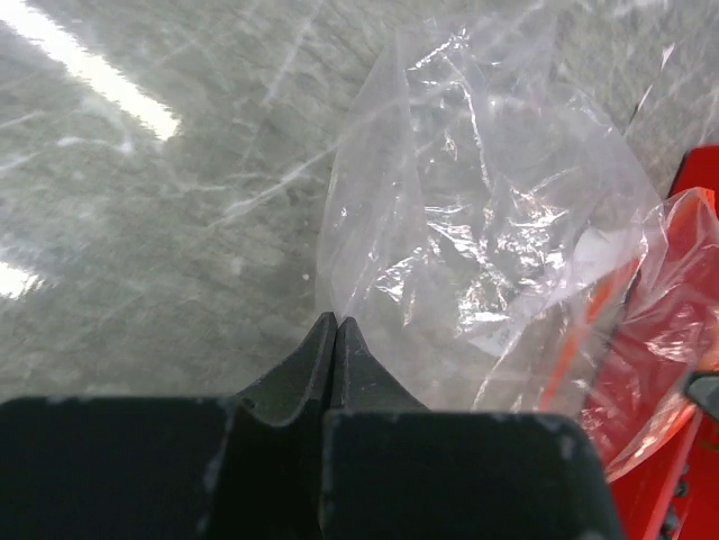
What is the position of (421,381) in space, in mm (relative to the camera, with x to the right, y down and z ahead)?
(37, 63, 254)

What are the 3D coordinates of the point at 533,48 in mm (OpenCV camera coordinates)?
(106, -136, 264)

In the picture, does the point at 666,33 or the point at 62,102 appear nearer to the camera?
the point at 62,102

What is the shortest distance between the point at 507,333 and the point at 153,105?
0.770 ft

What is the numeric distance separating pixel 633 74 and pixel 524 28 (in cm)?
11.7

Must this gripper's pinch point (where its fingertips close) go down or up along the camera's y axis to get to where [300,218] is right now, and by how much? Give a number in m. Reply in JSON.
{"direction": "up", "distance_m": 0.043}

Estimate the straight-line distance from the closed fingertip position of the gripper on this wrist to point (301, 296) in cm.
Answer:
7.0

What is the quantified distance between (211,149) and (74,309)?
84 millimetres

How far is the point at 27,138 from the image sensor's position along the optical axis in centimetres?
15.4

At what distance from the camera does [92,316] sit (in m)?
0.17

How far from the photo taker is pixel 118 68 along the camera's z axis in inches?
6.45

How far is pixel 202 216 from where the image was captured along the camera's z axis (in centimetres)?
18.7

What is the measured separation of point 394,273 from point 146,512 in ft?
0.70

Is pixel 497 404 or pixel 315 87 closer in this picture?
pixel 315 87

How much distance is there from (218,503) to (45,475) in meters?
0.01

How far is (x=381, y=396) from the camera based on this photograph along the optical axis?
0.267 feet

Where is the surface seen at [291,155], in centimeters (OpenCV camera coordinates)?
(-3.0, -5.4, 20.2)

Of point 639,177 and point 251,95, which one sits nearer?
point 251,95

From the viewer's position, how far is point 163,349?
0.19 metres

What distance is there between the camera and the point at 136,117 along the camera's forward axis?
0.555 feet

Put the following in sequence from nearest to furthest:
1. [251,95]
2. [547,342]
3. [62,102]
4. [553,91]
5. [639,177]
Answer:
[62,102]
[251,95]
[553,91]
[547,342]
[639,177]

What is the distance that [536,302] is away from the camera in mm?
295

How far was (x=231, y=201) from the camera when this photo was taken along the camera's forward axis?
19.2 centimetres

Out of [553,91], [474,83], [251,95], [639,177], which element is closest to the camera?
[251,95]

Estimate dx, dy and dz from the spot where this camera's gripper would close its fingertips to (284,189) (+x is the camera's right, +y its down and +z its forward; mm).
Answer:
(-28, -56, 53)

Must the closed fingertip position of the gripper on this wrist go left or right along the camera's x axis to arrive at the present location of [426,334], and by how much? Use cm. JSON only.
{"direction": "right", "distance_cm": 4.5}

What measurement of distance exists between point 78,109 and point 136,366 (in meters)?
0.10
